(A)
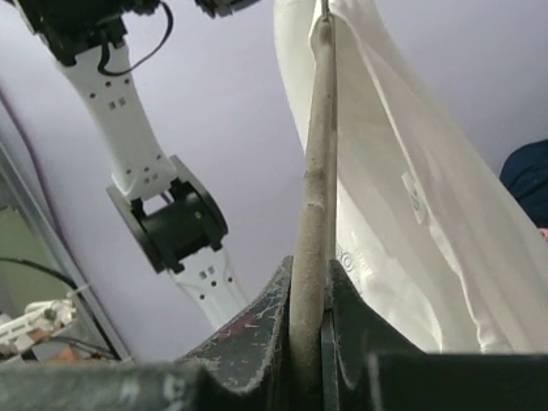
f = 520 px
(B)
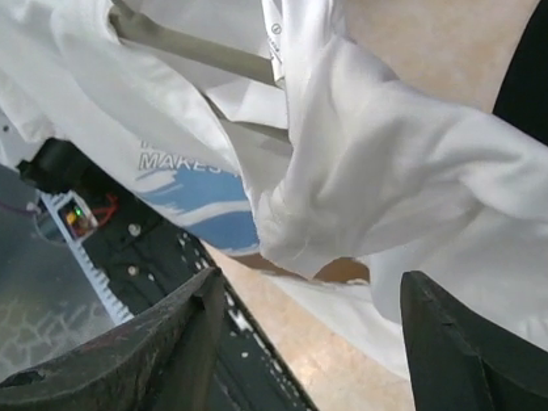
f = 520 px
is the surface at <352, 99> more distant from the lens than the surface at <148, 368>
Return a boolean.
true
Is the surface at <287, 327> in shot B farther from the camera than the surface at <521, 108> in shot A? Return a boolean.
false
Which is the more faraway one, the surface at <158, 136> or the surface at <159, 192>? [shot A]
the surface at <158, 136>
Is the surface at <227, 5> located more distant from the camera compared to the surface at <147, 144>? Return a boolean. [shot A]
false
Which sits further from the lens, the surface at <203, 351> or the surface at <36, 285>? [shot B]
the surface at <36, 285>
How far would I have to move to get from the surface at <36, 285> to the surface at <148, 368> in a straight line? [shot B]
648 mm
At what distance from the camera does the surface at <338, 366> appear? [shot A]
75 mm
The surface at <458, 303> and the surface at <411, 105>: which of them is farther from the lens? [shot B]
the surface at <411, 105>
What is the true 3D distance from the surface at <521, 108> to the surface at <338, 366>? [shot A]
920 mm
